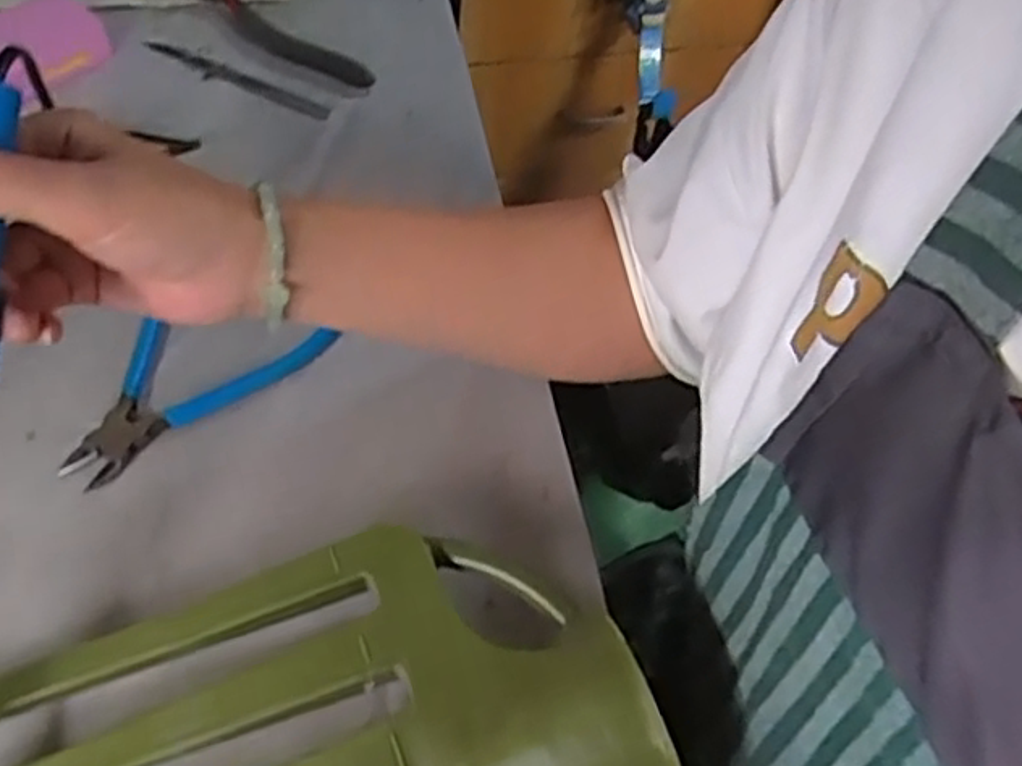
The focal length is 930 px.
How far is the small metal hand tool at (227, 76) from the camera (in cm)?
59.4
